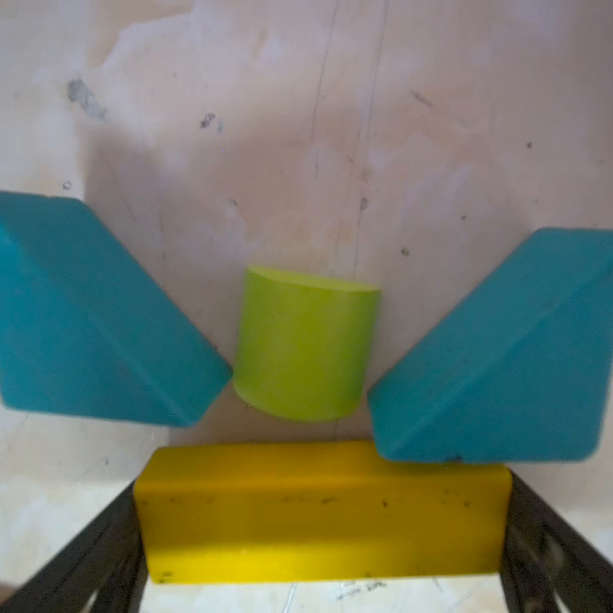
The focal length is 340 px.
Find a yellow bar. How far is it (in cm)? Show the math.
Pixel: (323, 530)
Opposite edges: (137, 516), (508, 506)
Size in pixels = sqrt((508 - 137)^2 + (516 - 506)^2) = 371 px
True size ≈ 8.9 cm
Depth = focal length * true size / size in pixels = 340 * 8.9 / 371 = 8.2 cm
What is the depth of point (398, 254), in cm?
9.0
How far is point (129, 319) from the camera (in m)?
0.075
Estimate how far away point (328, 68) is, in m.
0.083
